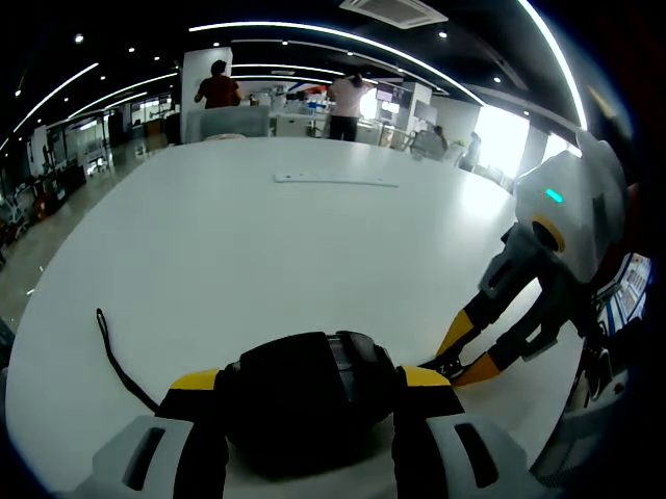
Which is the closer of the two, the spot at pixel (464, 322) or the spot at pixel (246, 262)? The spot at pixel (464, 322)
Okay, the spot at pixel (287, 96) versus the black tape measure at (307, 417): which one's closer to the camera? The black tape measure at (307, 417)
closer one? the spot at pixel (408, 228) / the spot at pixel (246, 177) The spot at pixel (408, 228)
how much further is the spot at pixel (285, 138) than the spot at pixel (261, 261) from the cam 59.9 centimetres
